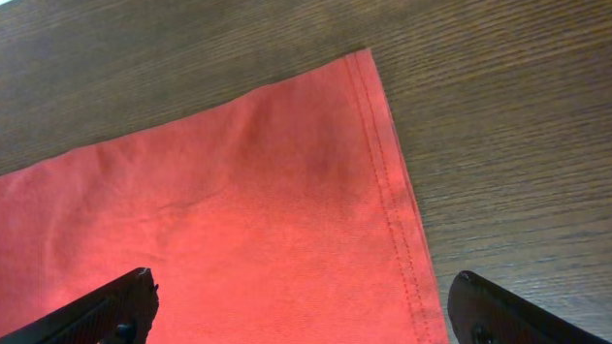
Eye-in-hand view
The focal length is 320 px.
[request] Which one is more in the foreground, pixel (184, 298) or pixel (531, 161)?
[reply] Pixel (531, 161).
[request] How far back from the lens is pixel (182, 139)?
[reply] 0.200 m.
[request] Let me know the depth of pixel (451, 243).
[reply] 0.164 m.
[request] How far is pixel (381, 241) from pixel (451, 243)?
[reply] 0.035 m.
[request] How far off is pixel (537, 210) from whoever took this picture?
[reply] 0.157 m.
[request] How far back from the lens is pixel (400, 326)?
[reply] 0.166 m.
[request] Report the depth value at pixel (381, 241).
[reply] 0.171 m.
